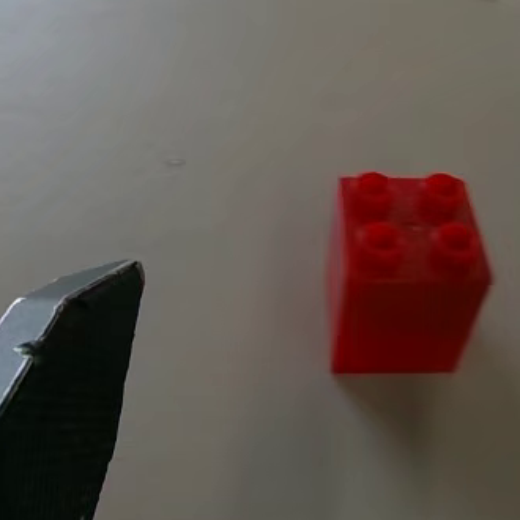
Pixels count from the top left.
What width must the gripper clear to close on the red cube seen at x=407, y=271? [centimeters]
3.2 cm
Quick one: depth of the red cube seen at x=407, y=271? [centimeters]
12.9 cm
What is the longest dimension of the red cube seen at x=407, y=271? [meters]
0.047 m
